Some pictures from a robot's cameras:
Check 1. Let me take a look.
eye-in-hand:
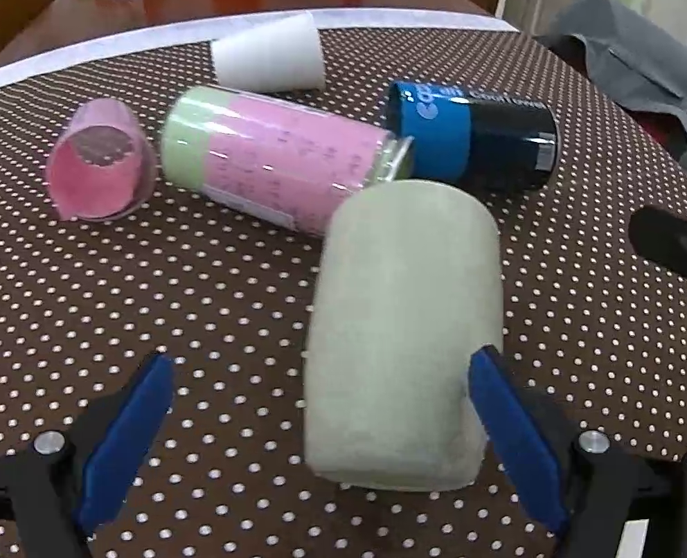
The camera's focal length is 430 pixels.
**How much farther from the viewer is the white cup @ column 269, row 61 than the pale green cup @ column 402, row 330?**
Just about 174 millimeters.

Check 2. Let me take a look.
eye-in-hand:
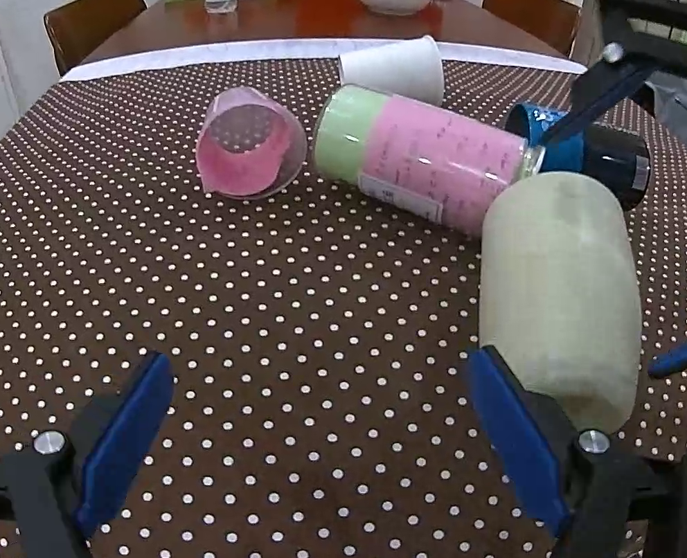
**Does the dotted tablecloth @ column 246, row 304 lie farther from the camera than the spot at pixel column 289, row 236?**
no

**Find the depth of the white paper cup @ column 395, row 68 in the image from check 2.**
339 millimeters or so.

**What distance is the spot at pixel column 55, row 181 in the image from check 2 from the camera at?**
Estimated at 281 millimeters.

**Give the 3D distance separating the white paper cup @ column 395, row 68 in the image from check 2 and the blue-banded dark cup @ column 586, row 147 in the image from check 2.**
Just about 179 millimeters.

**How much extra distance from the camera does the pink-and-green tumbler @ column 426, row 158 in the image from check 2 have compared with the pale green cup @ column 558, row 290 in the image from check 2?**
by 82 millimeters

